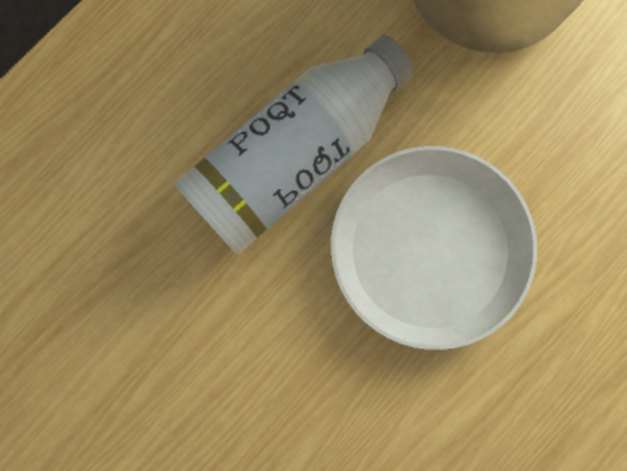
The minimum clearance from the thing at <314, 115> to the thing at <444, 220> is 1.2 cm.
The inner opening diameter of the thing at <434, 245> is 11.7 cm.
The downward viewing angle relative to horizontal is 79 degrees.
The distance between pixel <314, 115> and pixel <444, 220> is 10.4 cm.
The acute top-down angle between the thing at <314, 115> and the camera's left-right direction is 42 degrees.
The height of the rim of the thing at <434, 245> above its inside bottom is 1.5 cm.
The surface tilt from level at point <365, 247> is 0 degrees.
